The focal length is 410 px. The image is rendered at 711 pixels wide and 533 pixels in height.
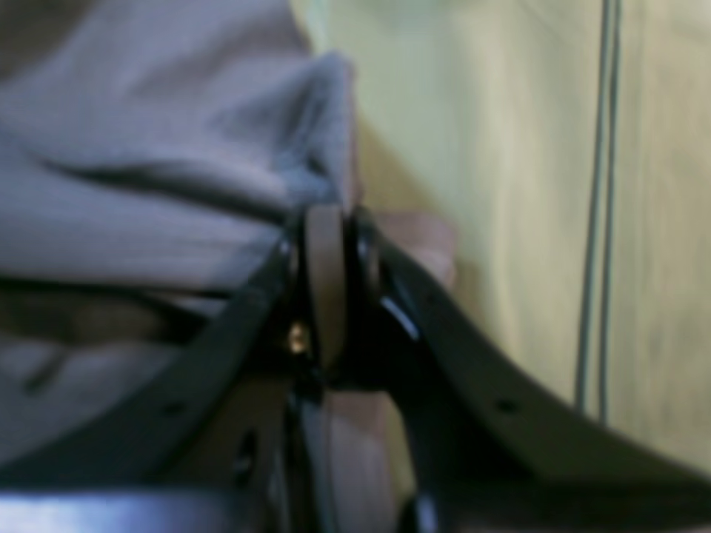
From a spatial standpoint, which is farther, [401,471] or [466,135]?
[466,135]

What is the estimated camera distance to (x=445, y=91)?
0.171 m

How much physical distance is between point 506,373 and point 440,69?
150 mm

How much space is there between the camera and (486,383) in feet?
0.204

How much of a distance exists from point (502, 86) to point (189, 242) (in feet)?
0.457

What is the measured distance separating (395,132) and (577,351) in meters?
0.106

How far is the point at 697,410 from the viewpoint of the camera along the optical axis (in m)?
0.134

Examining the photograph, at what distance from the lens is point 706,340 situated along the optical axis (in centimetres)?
14.0

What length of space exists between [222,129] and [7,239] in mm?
82

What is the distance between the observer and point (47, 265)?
0.428 feet

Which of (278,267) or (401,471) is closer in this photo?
(278,267)

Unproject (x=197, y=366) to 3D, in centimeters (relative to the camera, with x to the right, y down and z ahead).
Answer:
(-2.6, 1.6, 6.5)

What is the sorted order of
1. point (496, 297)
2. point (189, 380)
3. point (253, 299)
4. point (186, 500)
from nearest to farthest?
point (186, 500)
point (189, 380)
point (253, 299)
point (496, 297)

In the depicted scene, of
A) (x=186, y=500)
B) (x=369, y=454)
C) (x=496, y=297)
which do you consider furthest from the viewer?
(x=496, y=297)

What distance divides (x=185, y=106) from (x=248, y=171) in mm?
47

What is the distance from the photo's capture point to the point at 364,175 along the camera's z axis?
16.2cm

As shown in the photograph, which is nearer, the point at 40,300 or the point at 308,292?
the point at 308,292

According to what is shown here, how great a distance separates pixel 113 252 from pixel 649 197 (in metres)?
0.192

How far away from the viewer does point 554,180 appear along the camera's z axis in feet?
0.518

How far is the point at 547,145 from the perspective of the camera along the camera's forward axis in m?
0.162

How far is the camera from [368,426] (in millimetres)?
119

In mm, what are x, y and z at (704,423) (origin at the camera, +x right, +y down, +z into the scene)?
(113, 51, 133)

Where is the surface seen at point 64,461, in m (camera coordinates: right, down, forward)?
(-0.034, 0.023, 0.046)
